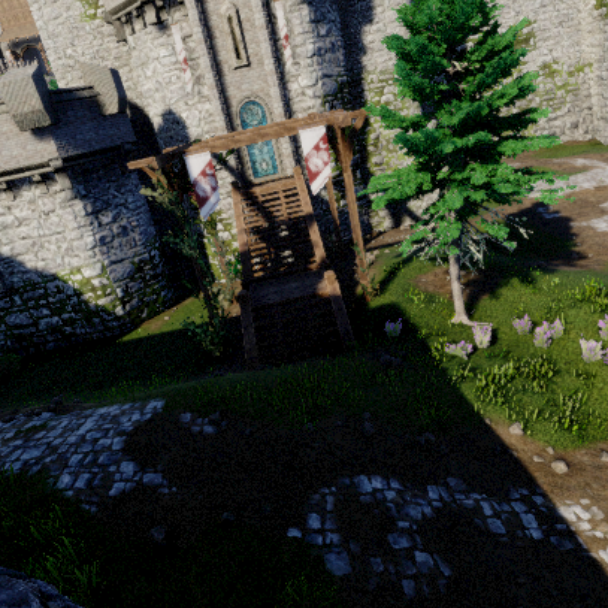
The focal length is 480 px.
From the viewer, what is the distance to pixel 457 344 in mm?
13520

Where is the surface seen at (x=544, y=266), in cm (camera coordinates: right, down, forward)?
(930, -146, 1863)

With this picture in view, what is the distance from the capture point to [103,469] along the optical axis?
8867 millimetres

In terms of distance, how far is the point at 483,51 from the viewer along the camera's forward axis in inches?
506

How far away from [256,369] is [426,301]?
22.3 feet

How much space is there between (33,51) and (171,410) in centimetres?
7432

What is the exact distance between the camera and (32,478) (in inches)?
341

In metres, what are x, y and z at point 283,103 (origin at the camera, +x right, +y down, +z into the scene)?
(-1.04, -9.88, 23.51)

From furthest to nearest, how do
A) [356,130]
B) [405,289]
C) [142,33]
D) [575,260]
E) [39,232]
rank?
[142,33] → [39,232] → [575,260] → [405,289] → [356,130]

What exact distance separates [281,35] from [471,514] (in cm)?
2201

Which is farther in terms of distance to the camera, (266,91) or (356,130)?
(266,91)

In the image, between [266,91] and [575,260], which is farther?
[266,91]

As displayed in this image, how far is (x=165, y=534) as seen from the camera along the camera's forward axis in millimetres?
7563

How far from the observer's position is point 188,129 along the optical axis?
79.0ft

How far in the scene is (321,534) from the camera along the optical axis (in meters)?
7.93

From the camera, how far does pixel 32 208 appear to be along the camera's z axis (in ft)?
68.7

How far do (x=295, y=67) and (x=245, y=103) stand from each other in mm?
2968

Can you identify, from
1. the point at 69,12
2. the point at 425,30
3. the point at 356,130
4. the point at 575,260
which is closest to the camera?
the point at 425,30

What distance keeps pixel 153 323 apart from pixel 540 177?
59.3 ft

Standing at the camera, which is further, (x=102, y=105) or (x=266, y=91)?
(x=266, y=91)

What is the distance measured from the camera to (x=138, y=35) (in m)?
23.3

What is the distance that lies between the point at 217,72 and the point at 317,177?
11.3 m

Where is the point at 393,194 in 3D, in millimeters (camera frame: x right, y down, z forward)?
(2538, -3105, 13602)
